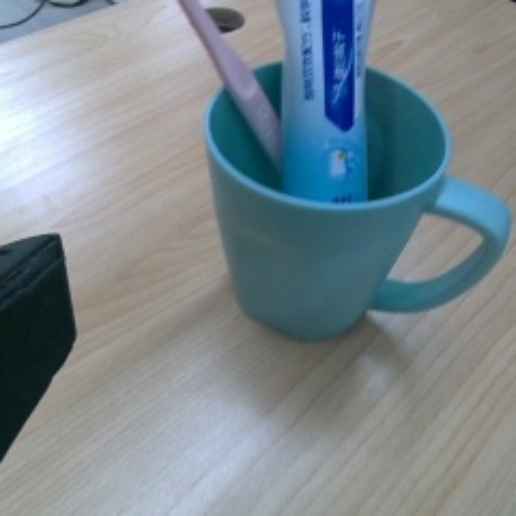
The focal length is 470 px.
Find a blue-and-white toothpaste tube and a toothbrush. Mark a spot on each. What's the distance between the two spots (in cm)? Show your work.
Blue-and-white toothpaste tube: pixel (325, 24), depth: about 15.0 cm
Toothbrush: pixel (241, 82), depth: about 17.2 cm
Gap across the image: about 3.0 cm
Depth gap = 17.2 - 15.0 = 2.2 cm
Distance = sqrt(gap across the image^2 + depth gap^2) = sqrt(3.0^2 + 2.2^2) = 3.7 cm
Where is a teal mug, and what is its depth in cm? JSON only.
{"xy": [312, 252], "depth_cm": 16.0}
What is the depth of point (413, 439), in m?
0.198
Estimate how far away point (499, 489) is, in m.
0.187
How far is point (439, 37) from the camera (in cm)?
41.3
